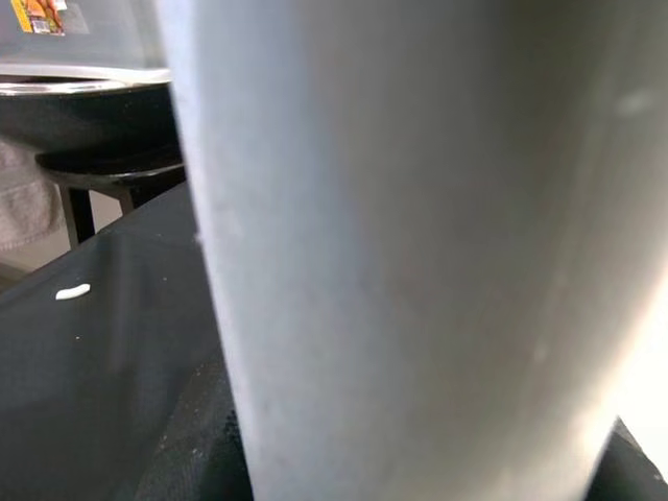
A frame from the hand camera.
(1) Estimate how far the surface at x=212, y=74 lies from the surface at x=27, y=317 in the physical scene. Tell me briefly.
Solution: The distance is about 268 mm.
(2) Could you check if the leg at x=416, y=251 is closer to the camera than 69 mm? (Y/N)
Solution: Y.
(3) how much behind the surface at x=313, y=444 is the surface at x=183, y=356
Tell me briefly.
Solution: Close to 162 mm.
